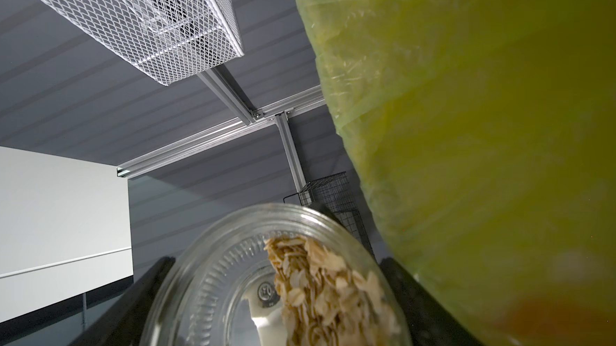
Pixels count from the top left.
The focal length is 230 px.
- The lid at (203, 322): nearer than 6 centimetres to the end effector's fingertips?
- Yes
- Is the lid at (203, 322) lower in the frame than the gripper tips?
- Yes
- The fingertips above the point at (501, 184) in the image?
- No
